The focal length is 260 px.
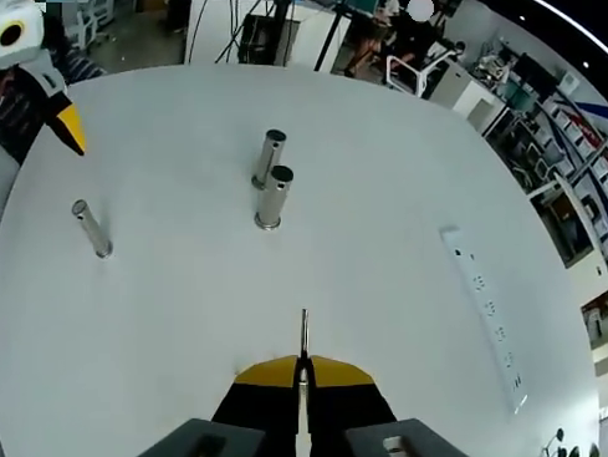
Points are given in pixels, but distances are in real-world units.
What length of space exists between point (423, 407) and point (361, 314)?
0.387 feet

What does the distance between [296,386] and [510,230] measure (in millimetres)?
568

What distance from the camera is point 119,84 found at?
13.04 inches

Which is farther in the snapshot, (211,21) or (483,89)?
(483,89)

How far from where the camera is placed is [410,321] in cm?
24.3

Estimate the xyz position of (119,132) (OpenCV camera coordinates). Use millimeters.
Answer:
(-238, -130, 268)

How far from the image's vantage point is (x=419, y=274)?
0.921ft

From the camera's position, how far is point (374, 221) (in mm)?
304

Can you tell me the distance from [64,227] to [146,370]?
166mm

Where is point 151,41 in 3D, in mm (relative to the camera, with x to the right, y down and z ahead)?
(-1783, -2288, 2174)

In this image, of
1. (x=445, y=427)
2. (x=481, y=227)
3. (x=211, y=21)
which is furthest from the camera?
(x=211, y=21)

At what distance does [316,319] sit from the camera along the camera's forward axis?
8.50 inches

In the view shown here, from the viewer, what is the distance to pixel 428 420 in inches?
7.27

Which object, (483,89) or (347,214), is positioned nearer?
(347,214)

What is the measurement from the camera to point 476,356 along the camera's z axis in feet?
0.79

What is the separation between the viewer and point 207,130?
12.20 inches

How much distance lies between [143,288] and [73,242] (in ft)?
0.31
